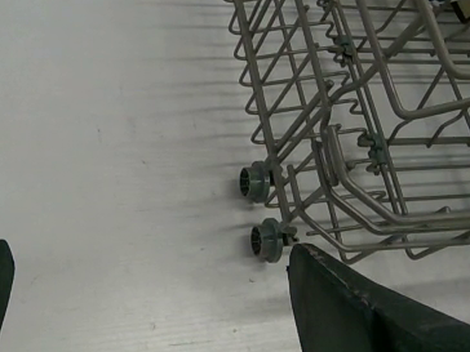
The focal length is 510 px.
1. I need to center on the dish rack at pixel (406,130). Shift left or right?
Right
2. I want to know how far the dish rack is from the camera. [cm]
49.1 centimeters
